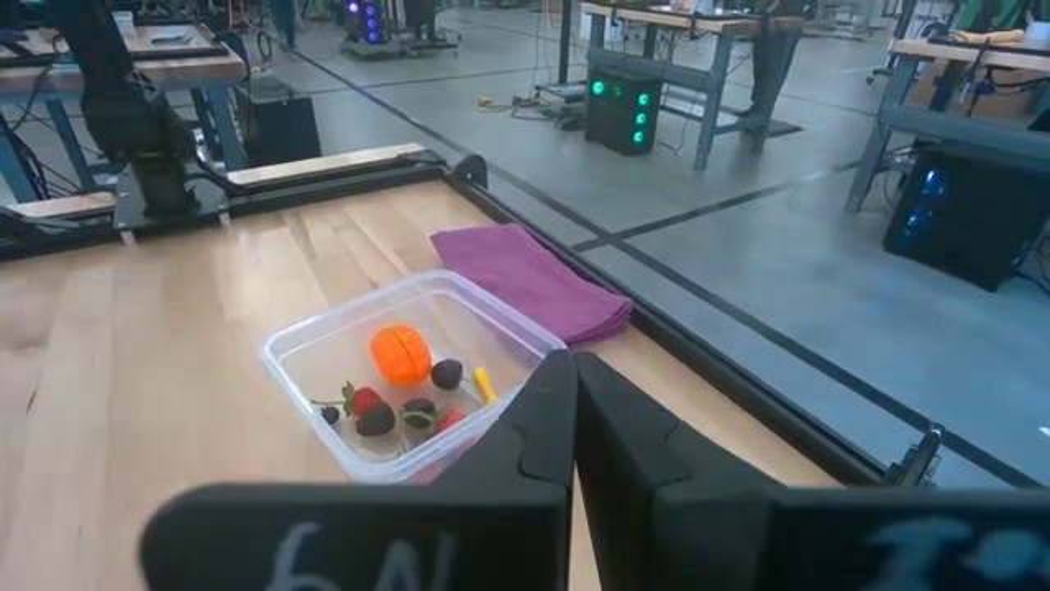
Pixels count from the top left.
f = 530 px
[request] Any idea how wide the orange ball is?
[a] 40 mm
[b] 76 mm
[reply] [a] 40 mm
